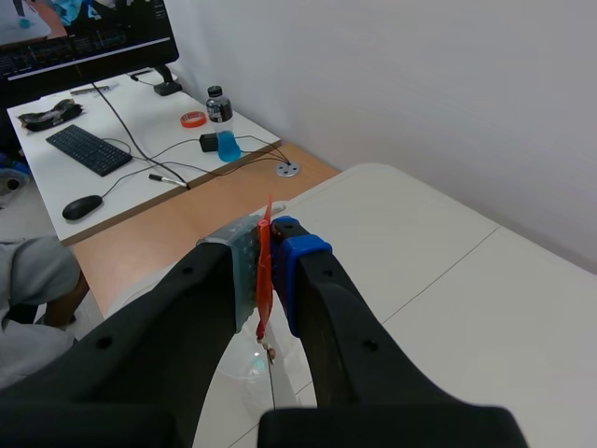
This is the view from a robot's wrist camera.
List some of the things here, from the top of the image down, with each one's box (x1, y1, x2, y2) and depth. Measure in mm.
computer monitor: [0, 0, 178, 107], 1128 mm
plastic bottle: [206, 86, 241, 162], 1020 mm
black keyboard: [47, 125, 132, 176], 1197 mm
black power adapter: [200, 133, 218, 152], 1165 mm
black computer mouse: [62, 195, 104, 220], 981 mm

